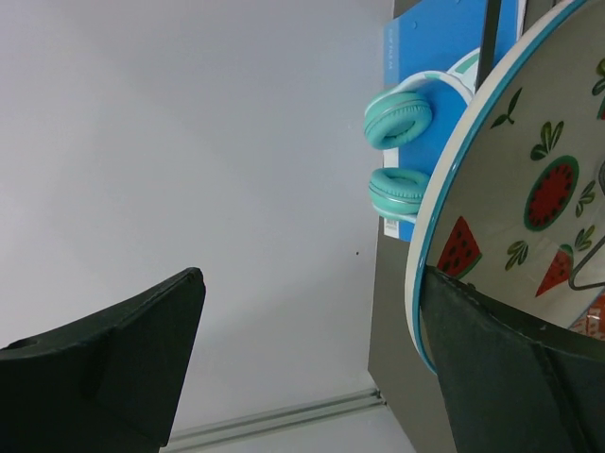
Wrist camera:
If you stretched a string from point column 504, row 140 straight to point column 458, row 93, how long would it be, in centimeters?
29.5 cm.
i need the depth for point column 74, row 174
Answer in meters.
0.501 m.
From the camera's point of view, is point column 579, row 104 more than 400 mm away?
No.
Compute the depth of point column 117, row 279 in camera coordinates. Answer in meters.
0.569 m.
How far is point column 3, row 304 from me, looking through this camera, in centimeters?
53.5 cm.
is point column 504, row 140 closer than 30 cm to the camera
Yes.
